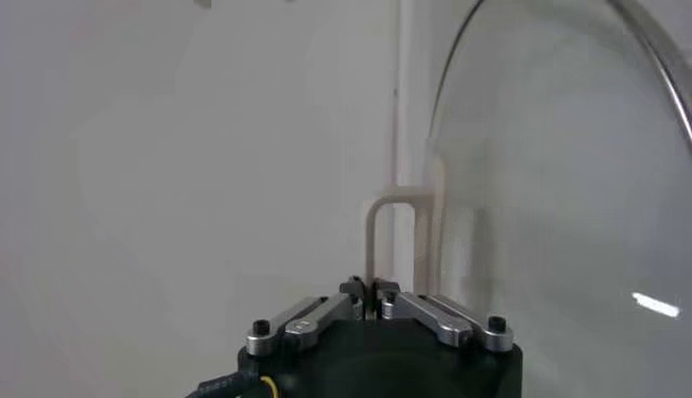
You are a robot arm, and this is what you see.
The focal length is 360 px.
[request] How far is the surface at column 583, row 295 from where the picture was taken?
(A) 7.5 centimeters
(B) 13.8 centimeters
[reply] B
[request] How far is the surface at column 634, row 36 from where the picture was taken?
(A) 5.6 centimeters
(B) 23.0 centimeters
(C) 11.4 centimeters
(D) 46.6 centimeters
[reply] C
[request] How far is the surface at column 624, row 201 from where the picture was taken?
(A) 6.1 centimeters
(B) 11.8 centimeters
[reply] B
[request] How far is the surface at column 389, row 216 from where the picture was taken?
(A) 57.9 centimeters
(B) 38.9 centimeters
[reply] A
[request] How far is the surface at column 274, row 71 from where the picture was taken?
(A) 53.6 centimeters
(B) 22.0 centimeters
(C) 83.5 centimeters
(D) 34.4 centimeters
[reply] A
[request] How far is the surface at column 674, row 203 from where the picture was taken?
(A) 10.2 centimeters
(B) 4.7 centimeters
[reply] A
